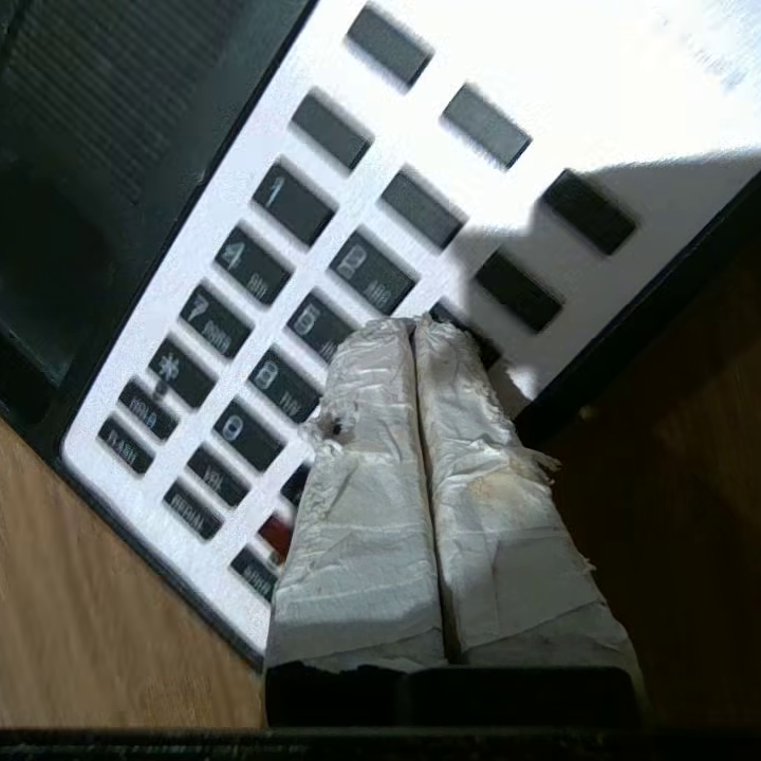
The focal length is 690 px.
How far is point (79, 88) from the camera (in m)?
0.14
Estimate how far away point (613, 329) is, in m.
0.12
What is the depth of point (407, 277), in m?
0.13
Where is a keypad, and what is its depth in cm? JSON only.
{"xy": [369, 271], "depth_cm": 13.0}
